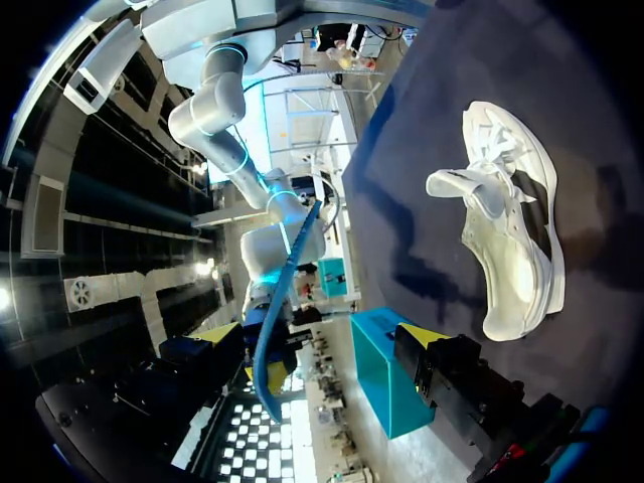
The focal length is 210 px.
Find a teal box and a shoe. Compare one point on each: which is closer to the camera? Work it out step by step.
Teal box: at (332, 267), depth ~ 164.8 cm
Shoe: at (495, 236), depth ~ 18.5 cm
Compare the depths: 18.5 < 164.8
Closer to the camera: shoe
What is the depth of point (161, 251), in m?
4.282
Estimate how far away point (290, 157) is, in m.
3.867
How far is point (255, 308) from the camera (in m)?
0.361
